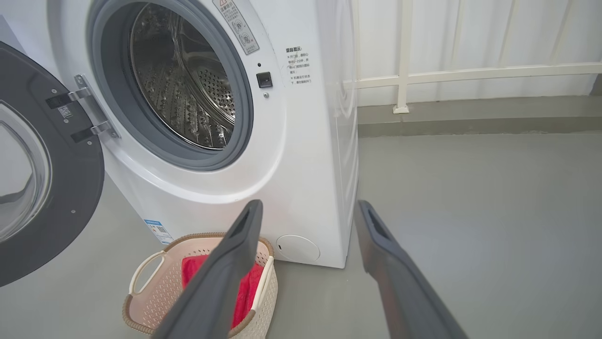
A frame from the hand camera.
The z-distance from the camera to the point at (477, 190) is seventy centimetres.
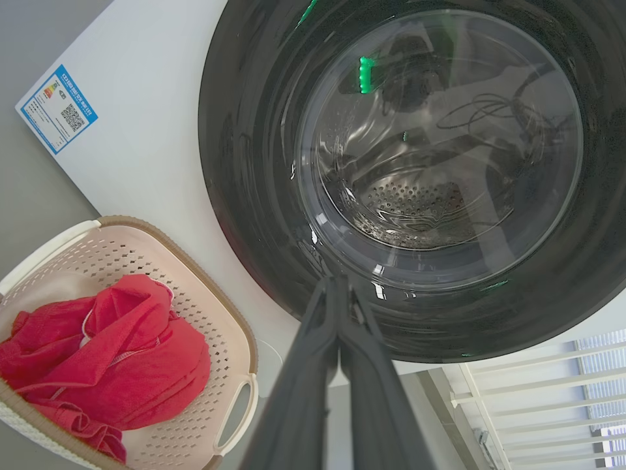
The z-distance from the camera to the point at (137, 96) is thirty-six centimetres.
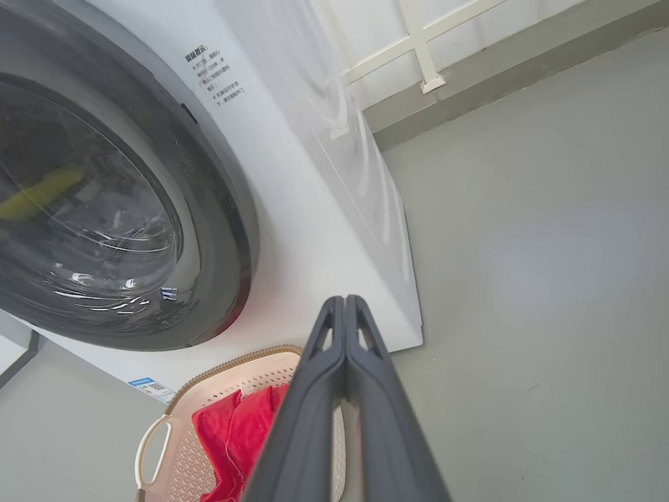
The z-distance from the camera to the wall at (436, 46) is one hundred seven centimetres.
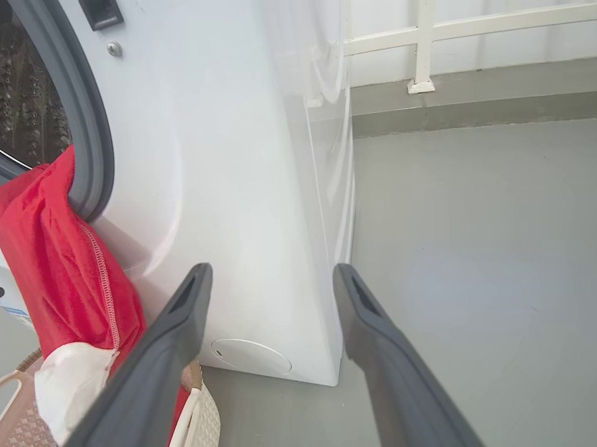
The z-distance from the camera to the point at (359, 257) is fifty-nine centimetres.
